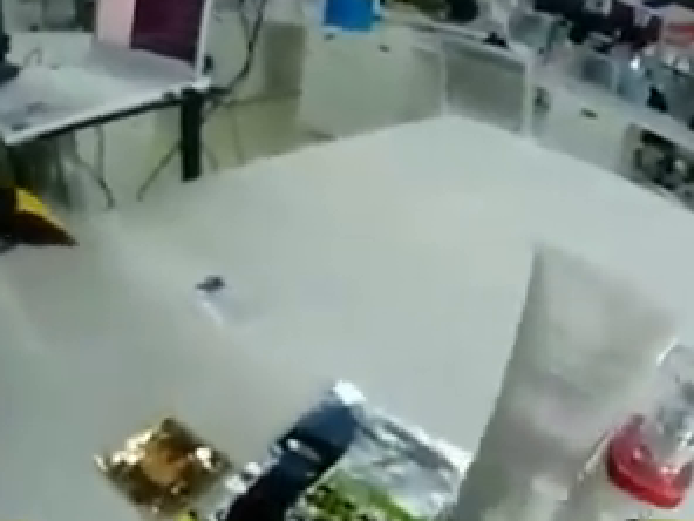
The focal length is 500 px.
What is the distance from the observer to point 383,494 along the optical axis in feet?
0.896

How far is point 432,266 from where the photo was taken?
1.706 feet

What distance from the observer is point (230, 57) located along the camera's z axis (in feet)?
11.262

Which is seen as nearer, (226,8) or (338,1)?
(338,1)

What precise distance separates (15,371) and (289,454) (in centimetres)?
22.3

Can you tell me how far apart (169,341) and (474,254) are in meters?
0.348

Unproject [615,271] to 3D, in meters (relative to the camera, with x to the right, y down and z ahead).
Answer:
(0.349, 0.006, 0.582)

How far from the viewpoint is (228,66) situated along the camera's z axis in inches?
136.45

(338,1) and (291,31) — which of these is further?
(291,31)

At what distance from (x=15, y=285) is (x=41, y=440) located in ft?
0.664

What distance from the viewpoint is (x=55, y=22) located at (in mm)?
4044

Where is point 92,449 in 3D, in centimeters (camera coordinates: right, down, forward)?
(-16.3, 11.7, 27.1)

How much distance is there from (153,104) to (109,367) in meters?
0.325

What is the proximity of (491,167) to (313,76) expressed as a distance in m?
2.332

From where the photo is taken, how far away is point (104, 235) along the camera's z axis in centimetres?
49.3

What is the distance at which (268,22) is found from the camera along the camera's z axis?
3.120 meters

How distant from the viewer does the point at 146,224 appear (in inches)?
20.62

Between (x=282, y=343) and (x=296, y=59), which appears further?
(x=296, y=59)

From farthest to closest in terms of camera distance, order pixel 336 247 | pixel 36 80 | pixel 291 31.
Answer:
pixel 291 31, pixel 36 80, pixel 336 247

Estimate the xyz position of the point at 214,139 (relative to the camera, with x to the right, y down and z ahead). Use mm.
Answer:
(-812, -761, 2954)

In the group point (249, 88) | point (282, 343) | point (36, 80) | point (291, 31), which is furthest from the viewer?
point (249, 88)

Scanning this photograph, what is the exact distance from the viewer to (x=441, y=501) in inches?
10.74

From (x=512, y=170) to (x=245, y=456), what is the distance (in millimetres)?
734
